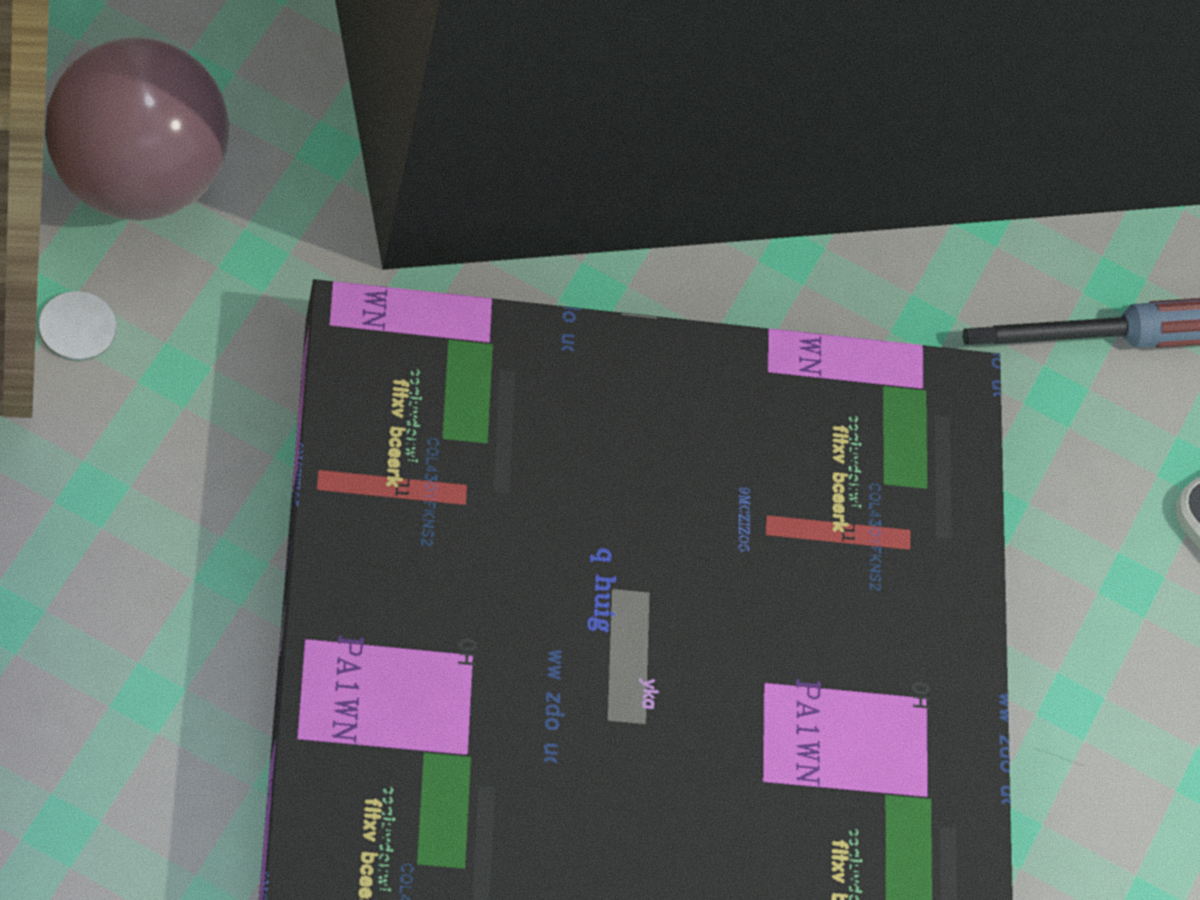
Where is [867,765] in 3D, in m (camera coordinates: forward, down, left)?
(1.036, 0.093, -0.079)

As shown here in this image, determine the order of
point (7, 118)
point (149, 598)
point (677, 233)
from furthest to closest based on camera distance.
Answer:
1. point (677, 233)
2. point (149, 598)
3. point (7, 118)

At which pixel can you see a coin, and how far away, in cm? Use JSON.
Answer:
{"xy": [77, 326], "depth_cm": 108.7}

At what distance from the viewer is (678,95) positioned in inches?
41.40

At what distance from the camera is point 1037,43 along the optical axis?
106.2 centimetres

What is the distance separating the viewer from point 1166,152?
3.738ft

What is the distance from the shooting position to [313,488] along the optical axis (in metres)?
1.05

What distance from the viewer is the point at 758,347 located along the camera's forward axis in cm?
109.4

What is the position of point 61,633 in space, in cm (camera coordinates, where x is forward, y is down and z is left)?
(104.2, 5.4, 15.9)

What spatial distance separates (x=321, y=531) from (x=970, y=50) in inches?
9.54

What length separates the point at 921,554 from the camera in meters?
1.07

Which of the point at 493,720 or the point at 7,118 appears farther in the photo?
the point at 493,720

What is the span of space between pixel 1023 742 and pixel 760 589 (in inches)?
3.80

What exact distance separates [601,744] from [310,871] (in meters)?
0.09

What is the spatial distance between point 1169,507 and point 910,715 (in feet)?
0.43

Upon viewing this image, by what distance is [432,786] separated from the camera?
3.316 ft

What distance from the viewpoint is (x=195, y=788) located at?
1027 millimetres

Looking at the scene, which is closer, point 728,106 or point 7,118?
point 7,118
